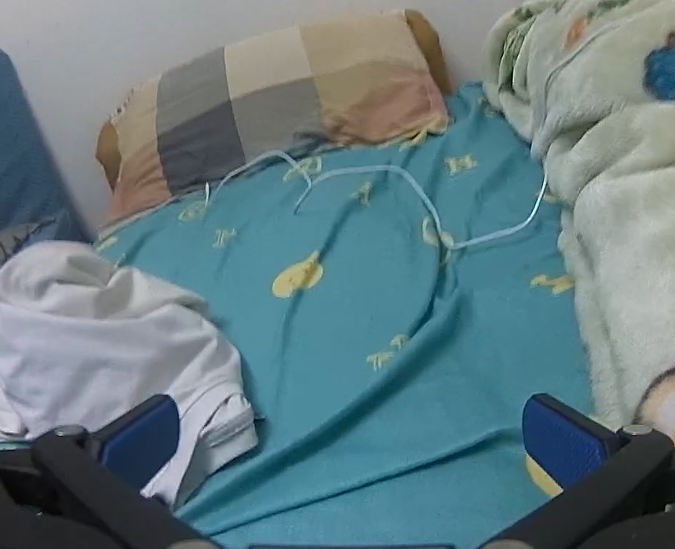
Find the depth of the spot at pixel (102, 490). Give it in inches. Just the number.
2.7
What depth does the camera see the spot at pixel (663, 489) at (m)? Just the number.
0.077
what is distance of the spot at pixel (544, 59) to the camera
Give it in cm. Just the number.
51.6
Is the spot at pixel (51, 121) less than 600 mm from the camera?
no
